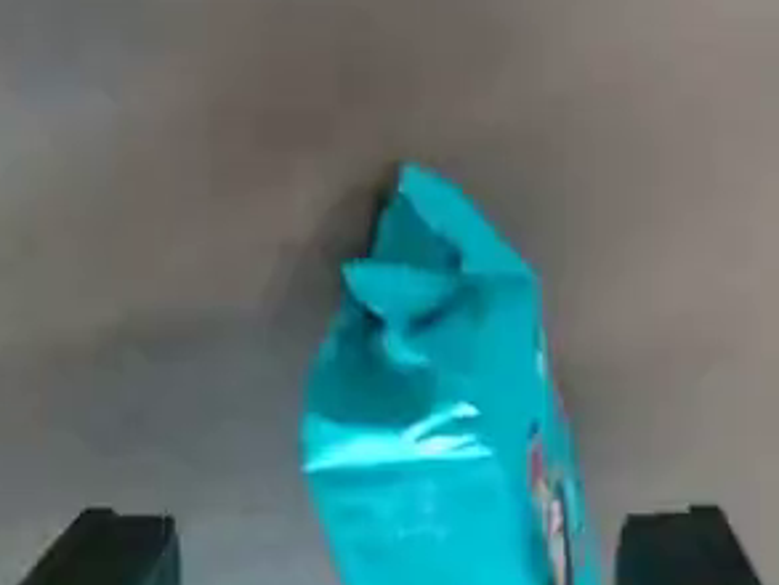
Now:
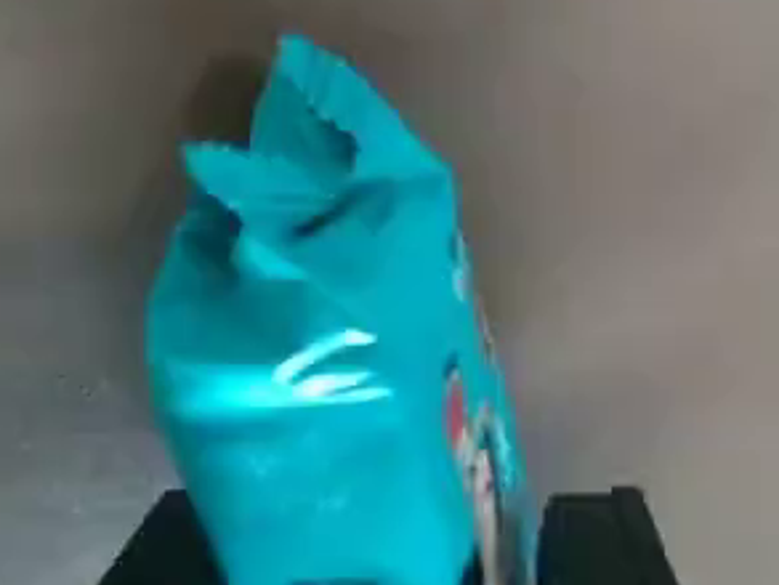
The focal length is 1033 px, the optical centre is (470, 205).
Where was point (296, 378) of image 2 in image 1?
[418, 439]
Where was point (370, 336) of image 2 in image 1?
[476, 409]
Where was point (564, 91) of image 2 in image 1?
[617, 202]
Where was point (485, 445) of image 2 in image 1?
[558, 494]
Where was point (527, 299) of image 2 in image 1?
[584, 371]
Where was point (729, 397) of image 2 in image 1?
[754, 456]
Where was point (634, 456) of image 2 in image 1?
[672, 505]
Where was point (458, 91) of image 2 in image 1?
[531, 204]
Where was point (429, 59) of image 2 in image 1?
[509, 179]
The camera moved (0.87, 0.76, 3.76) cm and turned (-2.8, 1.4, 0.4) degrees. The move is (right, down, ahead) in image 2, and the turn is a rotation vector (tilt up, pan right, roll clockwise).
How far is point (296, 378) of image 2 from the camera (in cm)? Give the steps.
Same point in image 1: (418, 439)
Lens distortion: small
Without the rotation = (418, 439) rotated by (2.8, -1.4, -0.4) degrees = (395, 387)
Disparity in x = 395 - 296 = 99 px
Pixels from centre = 395 - 470 = -75 px
Depth = (focal length * move right - pixels from centre * move ahead) / disparity = (1033 * 0.87 - (-75) * 3.76) / 99 = (898.71 - (-282)) / 99 = 1180.71 / 99 = 11.9 cm
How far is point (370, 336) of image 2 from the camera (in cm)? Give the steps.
Same point in image 1: (476, 409)
Lens distortion: small
Without the rotation = (476, 409) rotated by (2.8, -1.4, -0.4) degrees = (452, 357)
Disparity in x = 452 - 370 = 82 px
Pixels from centre = 452 - 470 = -18 px
Depth = (focal length * move right - pixels from centre * move ahead) / disparity = (1033 * 0.87 - (-18) * 3.76) / 82 = (898.71 - (-67.68)) / 82 = 966.39 / 82 = 11.8 cm
